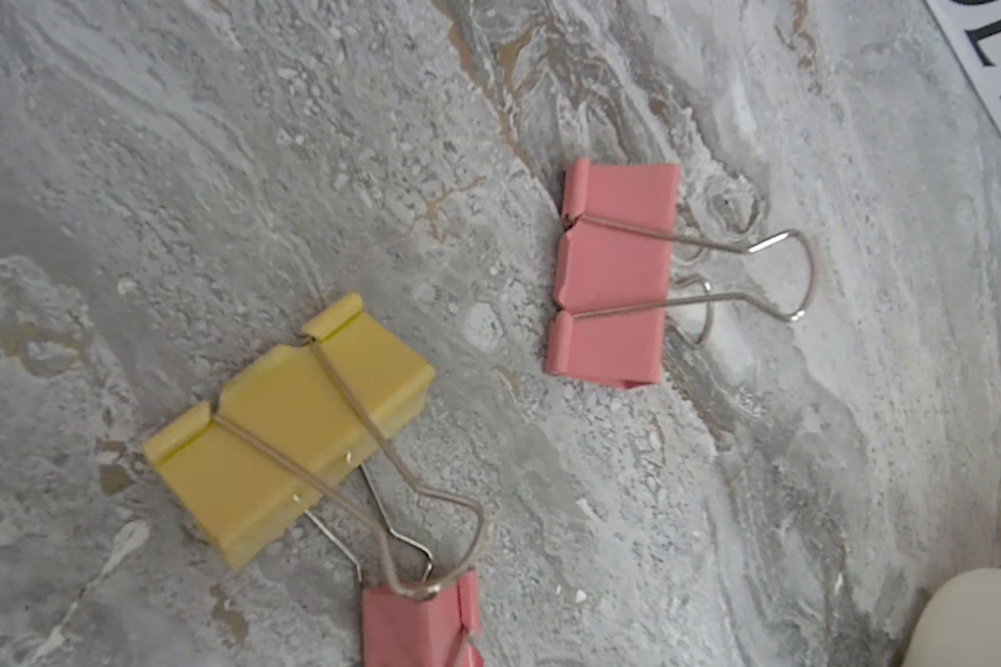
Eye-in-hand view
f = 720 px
How long is the pink clip at (608, 264) please? roughly 5.0 cm
How broad is the pink clip at (608, 264)? roughly 2.7 cm
Is the pink clip at (608, 264) or is the yellow clip at (230, 483) the farther one from the camera? the pink clip
Measure how far the pink clip at (608, 264) and the yellow clip at (230, 483) are from each other. roughly 10.0 cm
